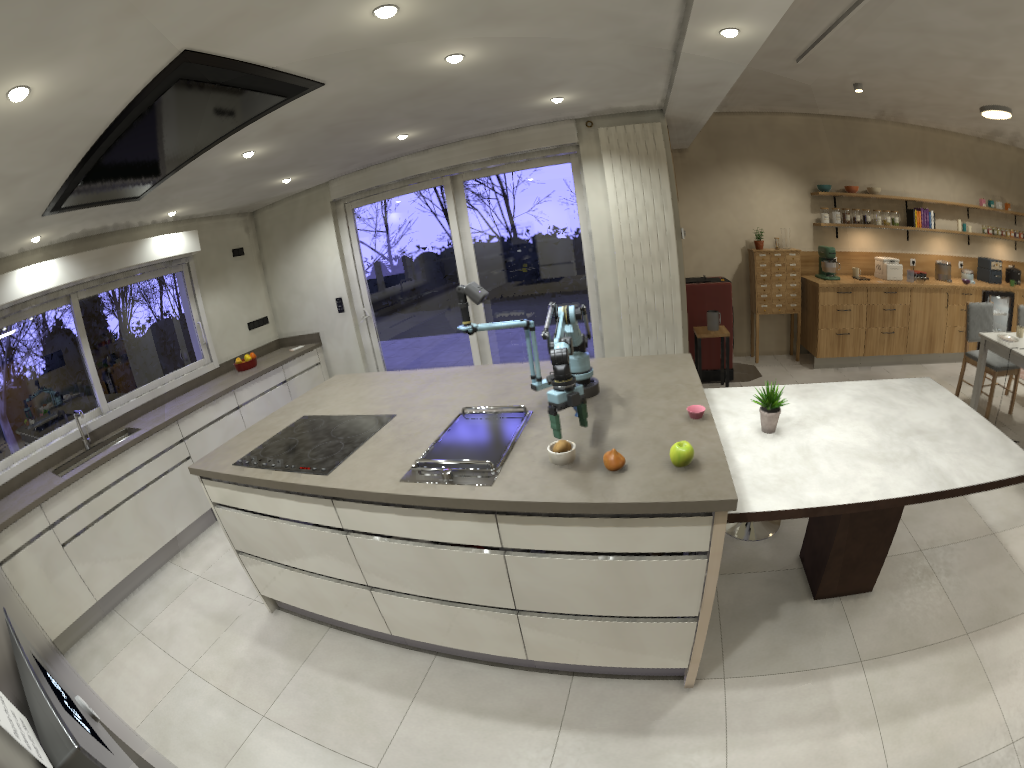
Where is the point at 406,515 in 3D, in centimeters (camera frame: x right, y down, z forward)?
(-33.0, 41.1, 131.5)

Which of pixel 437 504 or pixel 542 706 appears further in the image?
pixel 542 706

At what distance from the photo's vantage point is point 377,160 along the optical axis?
3.219 m

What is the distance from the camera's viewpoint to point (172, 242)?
281.2 centimetres

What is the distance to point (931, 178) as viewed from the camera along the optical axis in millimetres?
3123

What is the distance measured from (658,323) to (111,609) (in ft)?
14.621

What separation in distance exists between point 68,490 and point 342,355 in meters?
2.851

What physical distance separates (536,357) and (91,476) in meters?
2.815

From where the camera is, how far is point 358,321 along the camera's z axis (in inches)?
159.29

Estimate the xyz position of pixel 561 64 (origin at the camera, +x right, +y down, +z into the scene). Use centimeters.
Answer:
(23.9, -154.4, 174.2)

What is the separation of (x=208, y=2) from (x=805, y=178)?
519.6cm

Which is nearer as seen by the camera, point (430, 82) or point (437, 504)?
point (437, 504)

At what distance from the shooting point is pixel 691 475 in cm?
111.2

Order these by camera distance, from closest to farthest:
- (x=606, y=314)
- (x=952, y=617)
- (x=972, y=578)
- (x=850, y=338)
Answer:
(x=952, y=617), (x=972, y=578), (x=606, y=314), (x=850, y=338)

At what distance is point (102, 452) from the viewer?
2008 mm

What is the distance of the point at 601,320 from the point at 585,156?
1286 mm

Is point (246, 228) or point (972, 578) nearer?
point (972, 578)

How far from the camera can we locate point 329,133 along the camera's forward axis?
7.170 ft

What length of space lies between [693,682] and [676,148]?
466.0 centimetres

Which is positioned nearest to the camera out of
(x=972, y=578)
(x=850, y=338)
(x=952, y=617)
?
(x=952, y=617)

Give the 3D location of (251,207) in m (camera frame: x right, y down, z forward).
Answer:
(-2.595, -1.758, 3.635)

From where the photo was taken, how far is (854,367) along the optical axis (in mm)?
3776

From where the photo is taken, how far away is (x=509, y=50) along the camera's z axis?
4.985ft
